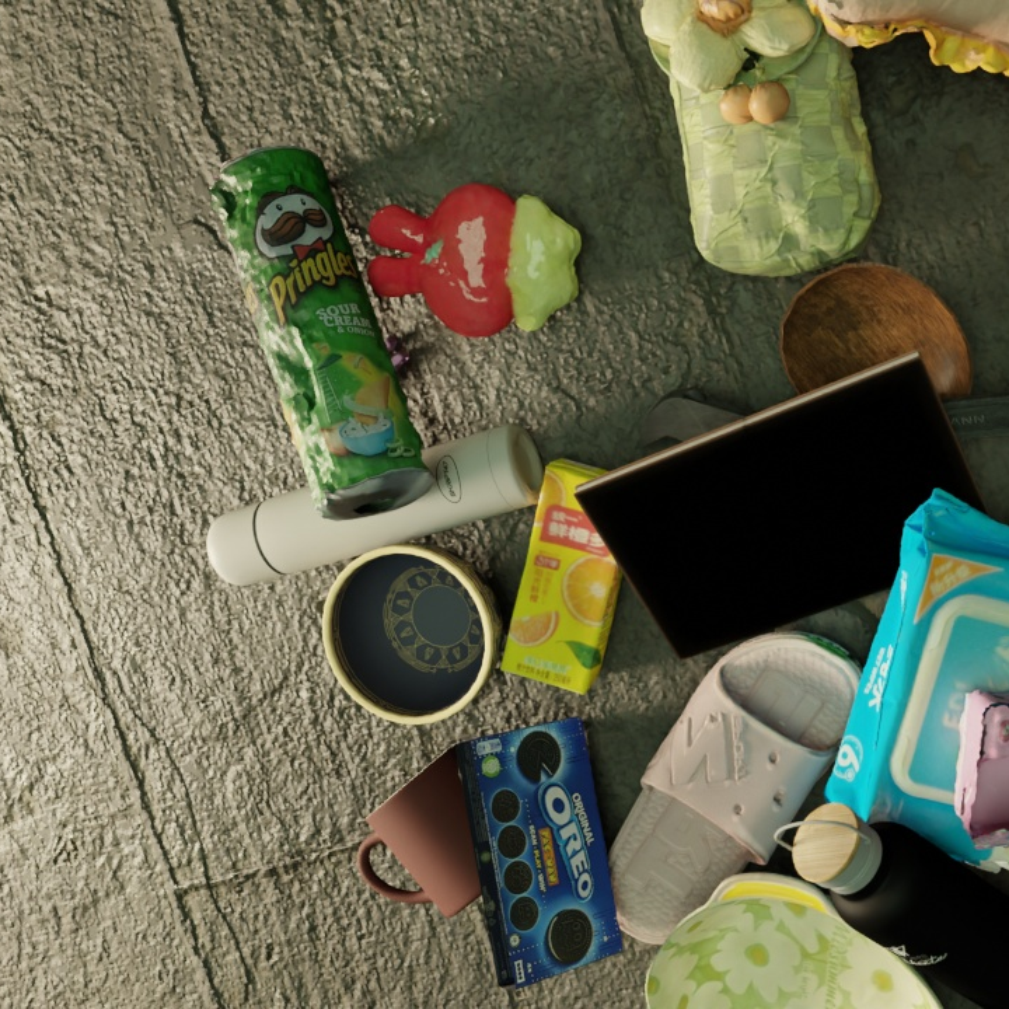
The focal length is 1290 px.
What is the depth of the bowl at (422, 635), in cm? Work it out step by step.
Edges: (411, 544), (411, 725)
Physical size across the line of sight: about 11.5 cm
Size in pixels = 725 - 544 = 181 px
Distance from the camera = focal length * physical size / size in pixels = 1290 * 11.5 / 181 = 82.0 cm
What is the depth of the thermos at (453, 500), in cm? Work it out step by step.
Edges: (207, 557), (541, 457)
Physical size across the line of sight: about 22.1 cm
Size in pixels = sqrt((541 - 207)^2 + (557 - 457)^2) = 349 px
Distance from the camera = focal length * physical size / size in pixels = 1290 * 22.1 / 349 = 81.7 cm
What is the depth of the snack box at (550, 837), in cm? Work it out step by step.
Edges: (517, 729), (562, 973)
Physical size across the line of sight: about 15.4 cm
Size in pixels = sqrt((562 - 517)^2 + (973 - 729)^2) = 248 px
Distance from the camera = focal length * physical size / size in pixels = 1290 * 15.4 / 248 = 80.1 cm
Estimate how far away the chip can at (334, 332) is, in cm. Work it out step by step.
Edges: (257, 150), (382, 512)
Physical size across the line of sight: about 22.8 cm
Size in pixels = sqrt((382 - 257)^2 + (512 - 150)^2) = 383 px
Distance from the camera = focal length * physical size / size in pixels = 1290 * 22.8 / 383 = 76.8 cm
